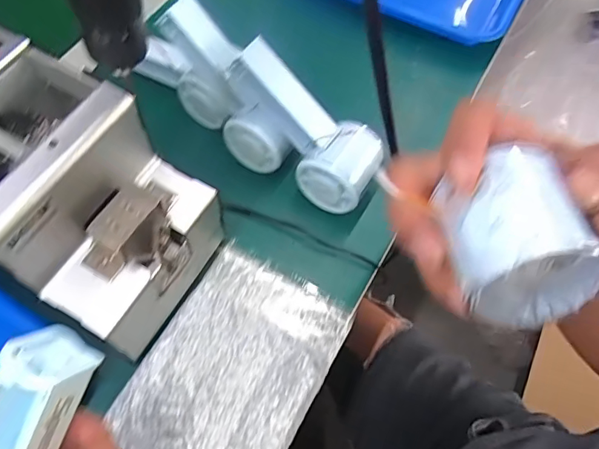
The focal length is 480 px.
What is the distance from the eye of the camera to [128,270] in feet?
1.006

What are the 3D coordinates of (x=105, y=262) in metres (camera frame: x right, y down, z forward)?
(-0.125, 0.024, 0.304)

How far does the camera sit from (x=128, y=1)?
228mm

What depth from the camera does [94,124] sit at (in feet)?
0.918

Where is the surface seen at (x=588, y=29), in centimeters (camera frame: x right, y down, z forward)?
(48.0, -32.5, 82.6)

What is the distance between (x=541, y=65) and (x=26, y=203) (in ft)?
2.463

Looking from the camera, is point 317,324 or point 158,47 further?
point 158,47

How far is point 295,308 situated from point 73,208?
17.9 centimetres

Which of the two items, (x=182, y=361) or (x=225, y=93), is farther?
(x=225, y=93)

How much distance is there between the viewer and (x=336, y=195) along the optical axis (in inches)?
15.48

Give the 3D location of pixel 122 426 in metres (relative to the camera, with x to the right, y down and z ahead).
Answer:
(-0.125, 0.142, 0.333)

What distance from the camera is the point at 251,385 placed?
35.2 centimetres

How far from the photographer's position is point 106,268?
0.998 ft

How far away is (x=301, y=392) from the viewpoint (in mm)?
346

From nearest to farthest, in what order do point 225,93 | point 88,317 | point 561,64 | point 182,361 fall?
point 88,317
point 182,361
point 225,93
point 561,64

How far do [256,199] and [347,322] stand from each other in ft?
0.433

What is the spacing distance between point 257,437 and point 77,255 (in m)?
0.174

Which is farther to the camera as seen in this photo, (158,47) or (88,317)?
(158,47)

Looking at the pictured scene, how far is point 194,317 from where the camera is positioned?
14.70 inches

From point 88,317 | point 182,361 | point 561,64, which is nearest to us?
point 88,317

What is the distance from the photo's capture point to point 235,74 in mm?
376

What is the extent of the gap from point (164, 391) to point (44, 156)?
0.609 ft

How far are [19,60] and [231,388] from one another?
0.869 feet
